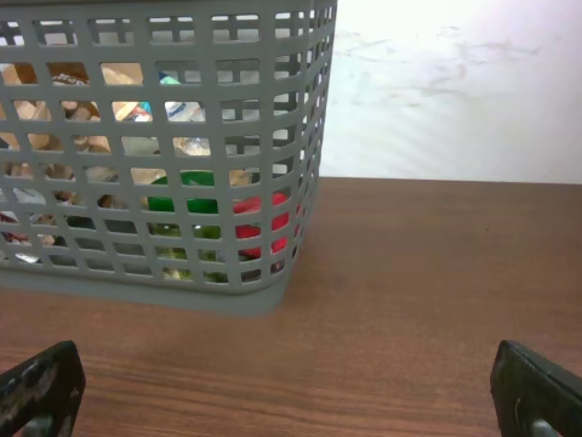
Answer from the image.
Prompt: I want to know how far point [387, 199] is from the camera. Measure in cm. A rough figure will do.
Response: Close to 55 centimetres.

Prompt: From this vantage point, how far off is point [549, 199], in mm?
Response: 537 millimetres, roughly.

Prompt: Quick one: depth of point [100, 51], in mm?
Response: 226 millimetres or so.

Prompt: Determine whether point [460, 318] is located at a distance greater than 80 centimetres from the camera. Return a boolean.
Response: False

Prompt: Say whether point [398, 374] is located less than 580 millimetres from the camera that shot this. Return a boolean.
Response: True

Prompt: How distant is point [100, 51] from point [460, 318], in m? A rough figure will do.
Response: 0.34 metres or so.

